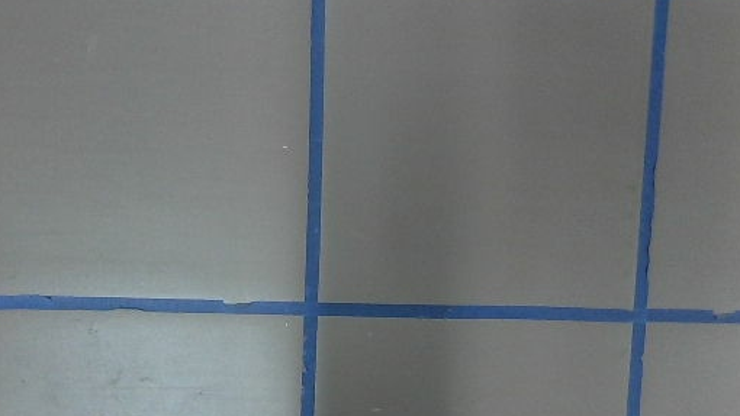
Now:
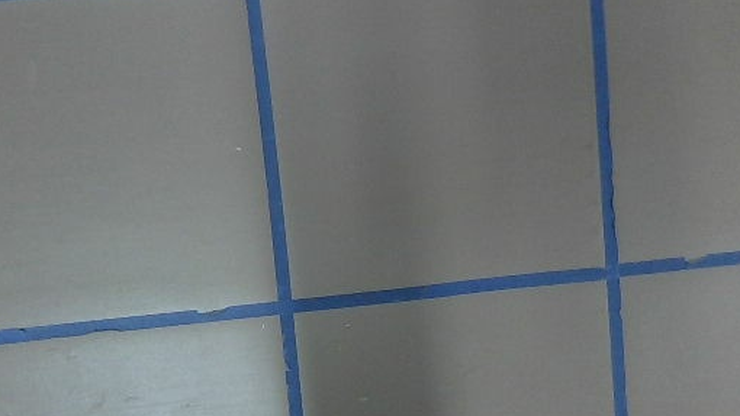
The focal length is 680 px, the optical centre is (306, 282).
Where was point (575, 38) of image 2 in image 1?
[632, 79]
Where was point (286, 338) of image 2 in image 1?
[307, 339]
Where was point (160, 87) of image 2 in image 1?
[215, 76]
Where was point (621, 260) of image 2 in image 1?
[650, 305]
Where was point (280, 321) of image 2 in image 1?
[304, 321]
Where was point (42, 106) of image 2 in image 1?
[97, 80]
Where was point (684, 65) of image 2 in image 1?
[737, 120]
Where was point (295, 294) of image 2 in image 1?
[321, 297]
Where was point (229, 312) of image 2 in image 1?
[255, 306]
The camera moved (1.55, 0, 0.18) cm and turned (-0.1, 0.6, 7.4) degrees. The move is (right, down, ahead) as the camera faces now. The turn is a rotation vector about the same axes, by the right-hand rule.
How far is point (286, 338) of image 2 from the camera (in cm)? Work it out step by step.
Match in image 1: (307, 339)
Lens distortion: small
Corrected for the turn = (307, 339) rotated by (0.1, -0.6, -7.4) degrees = (307, 338)
Shift in x = 307 - 286 = 21 px
Pixels from centre = 307 - 306 = 1 px
Depth = (focal length * move right - pixels from centre * move ahead) / shift = (680 * 1.55 - 1 * 0.18) / 21 = (1054 - 0.18) / 21 = 1053.82 / 21 = 50.2 cm
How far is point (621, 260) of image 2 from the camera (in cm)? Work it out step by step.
Match in image 1: (650, 305)
Lens distortion: small
Corrected for the turn = (650, 305) rotated by (0.1, -0.6, -7.4) degrees = (641, 260)
Shift in x = 641 - 621 = 20 px
Pixels from centre = 641 - 306 = 335 px
Depth = (focal length * move right - pixels from centre * move ahead) / shift = (680 * 1.55 - 335 * 0.18) / 20 = (1054 - 60.3) / 20 = 993.7 / 20 = 49.7 cm
